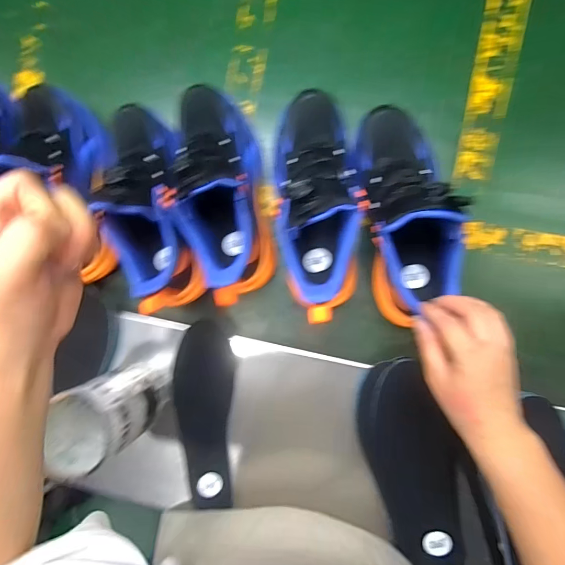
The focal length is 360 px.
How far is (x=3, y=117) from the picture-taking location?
1.517 ft

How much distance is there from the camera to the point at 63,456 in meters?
0.376

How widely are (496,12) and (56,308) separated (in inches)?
22.29

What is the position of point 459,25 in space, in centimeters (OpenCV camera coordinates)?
(21.3, -30.9, 43.6)

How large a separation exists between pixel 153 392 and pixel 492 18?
609 millimetres

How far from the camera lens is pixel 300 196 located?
331mm

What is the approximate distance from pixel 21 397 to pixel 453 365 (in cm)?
31.1

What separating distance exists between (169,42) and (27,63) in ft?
0.693

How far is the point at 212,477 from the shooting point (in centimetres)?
45.4

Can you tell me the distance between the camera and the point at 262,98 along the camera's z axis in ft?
1.547

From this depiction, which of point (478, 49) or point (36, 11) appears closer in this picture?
point (478, 49)

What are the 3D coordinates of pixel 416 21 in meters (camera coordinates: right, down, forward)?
(0.162, -0.316, 0.439)

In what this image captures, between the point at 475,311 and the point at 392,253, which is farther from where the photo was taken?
the point at 392,253

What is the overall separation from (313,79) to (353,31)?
0.245 ft

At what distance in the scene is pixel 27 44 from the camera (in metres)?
0.506

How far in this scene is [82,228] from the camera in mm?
214

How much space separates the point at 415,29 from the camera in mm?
440

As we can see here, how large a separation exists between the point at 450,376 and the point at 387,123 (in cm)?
27.7

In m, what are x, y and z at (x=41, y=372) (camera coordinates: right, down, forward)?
(-0.157, 0.059, 0.236)

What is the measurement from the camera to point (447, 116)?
0.439 metres

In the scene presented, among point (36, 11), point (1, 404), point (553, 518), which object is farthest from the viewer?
point (36, 11)

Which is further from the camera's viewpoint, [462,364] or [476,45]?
[476,45]

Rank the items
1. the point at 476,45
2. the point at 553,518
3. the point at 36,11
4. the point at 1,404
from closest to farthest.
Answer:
the point at 1,404
the point at 553,518
the point at 476,45
the point at 36,11
